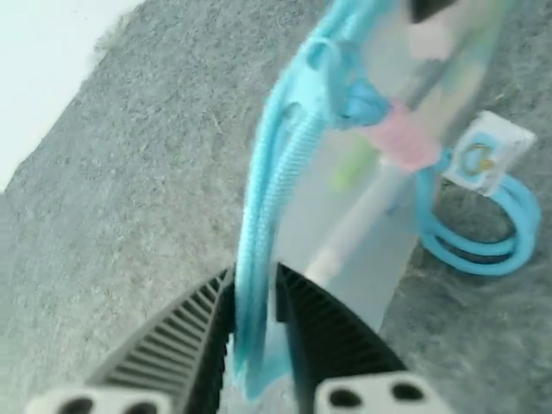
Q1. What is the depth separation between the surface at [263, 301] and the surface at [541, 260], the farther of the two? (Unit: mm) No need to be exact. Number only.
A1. 42

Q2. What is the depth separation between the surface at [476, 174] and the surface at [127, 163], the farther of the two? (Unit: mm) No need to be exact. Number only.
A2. 94

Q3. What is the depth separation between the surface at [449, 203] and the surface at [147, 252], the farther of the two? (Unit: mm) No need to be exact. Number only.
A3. 74

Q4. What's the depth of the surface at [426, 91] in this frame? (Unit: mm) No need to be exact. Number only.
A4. 173

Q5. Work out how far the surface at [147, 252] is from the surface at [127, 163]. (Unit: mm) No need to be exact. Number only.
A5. 65

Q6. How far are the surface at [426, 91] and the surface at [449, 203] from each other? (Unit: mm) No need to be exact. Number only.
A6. 52

